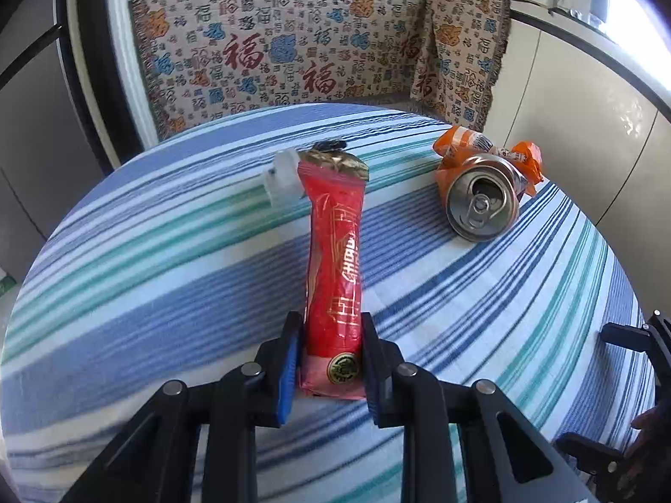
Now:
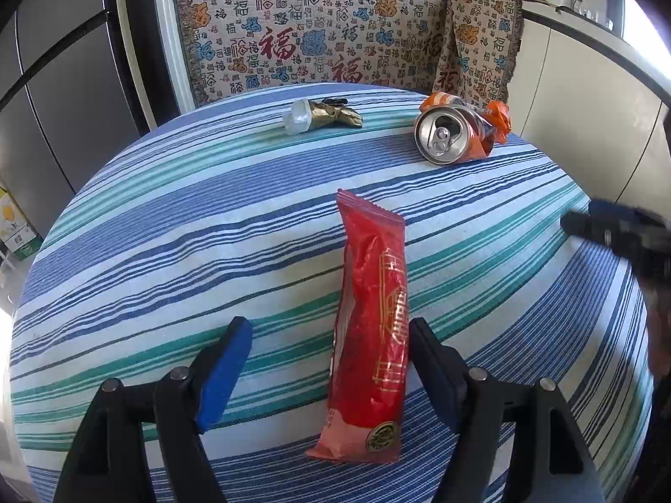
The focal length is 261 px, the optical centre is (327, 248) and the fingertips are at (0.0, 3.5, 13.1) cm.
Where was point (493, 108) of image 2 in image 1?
[525, 152]
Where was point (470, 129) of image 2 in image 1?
[513, 195]
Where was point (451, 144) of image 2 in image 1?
[490, 215]
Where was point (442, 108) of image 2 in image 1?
[479, 167]
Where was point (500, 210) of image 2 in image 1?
[540, 300]
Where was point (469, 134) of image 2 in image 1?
[514, 202]
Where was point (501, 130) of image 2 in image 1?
[532, 180]
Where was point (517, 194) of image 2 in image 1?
[550, 265]
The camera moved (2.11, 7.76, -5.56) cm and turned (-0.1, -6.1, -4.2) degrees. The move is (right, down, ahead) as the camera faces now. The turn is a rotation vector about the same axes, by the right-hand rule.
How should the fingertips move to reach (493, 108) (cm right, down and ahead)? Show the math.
In image 1: (525, 152)
Lens distortion: too large to triangulate
Estimated depth ≈ 20.4 cm
Right of the camera ≈ 17.4 cm
Down from the camera ≈ -14.8 cm
From the fingertips = (right, down, depth) - fingertips = (17.4, -14.8, 20.4) - (0.0, 3.5, 13.1) = (17.4, -18.3, 7.3) cm
Between the fingers? no
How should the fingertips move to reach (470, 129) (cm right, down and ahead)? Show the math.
In image 1: (513, 195)
Lens distortion: too large to triangulate
Estimated depth ≈ 18.7 cm
Right of the camera ≈ 12.5 cm
Down from the camera ≈ -10.4 cm
From the fingertips = (right, down, depth) - fingertips = (12.5, -10.4, 18.7) - (0.0, 3.5, 13.1) = (12.5, -13.9, 5.6) cm
Between the fingers? no
